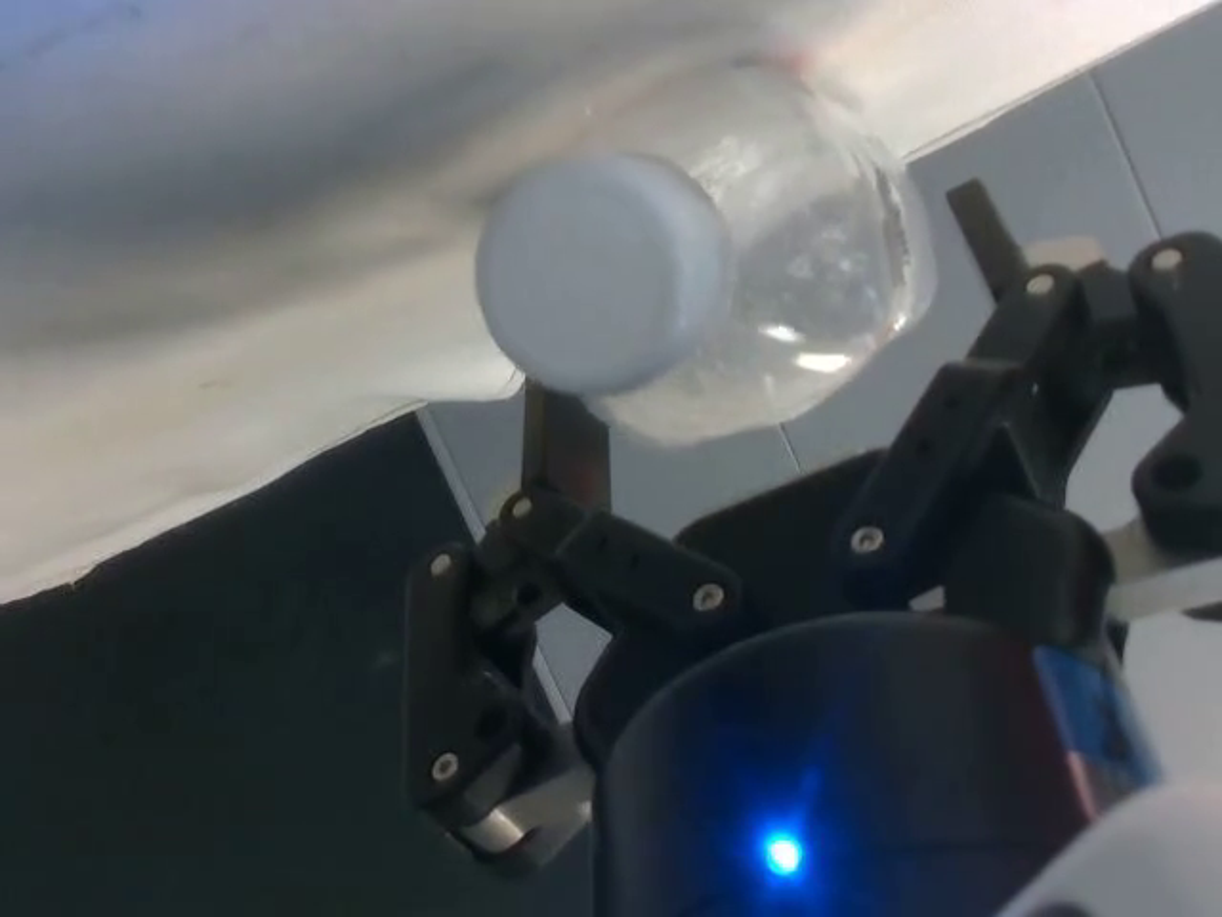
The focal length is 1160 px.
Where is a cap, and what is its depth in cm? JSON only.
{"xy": [604, 270], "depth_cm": 14.9}
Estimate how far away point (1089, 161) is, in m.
1.058
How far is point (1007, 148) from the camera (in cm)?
107.5
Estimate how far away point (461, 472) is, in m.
1.373
